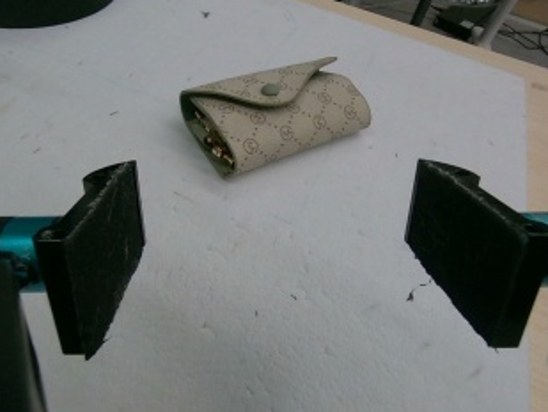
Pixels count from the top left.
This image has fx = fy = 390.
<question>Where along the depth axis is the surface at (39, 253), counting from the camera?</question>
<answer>about 67mm</answer>
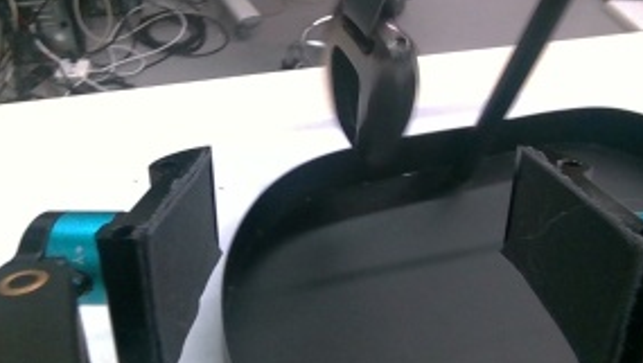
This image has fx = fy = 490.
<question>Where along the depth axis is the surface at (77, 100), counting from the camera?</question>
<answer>about 286mm</answer>
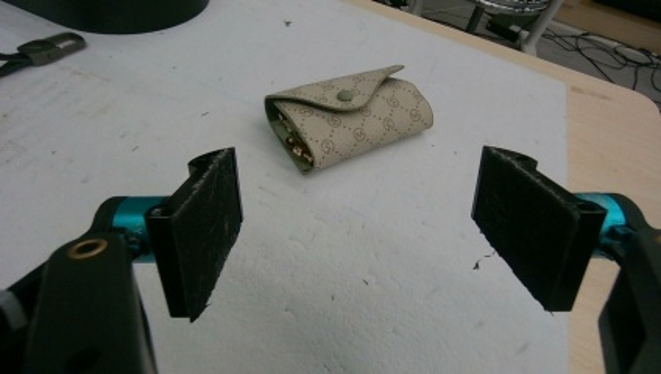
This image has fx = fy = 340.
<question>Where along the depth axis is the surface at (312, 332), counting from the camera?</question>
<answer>about 157mm</answer>
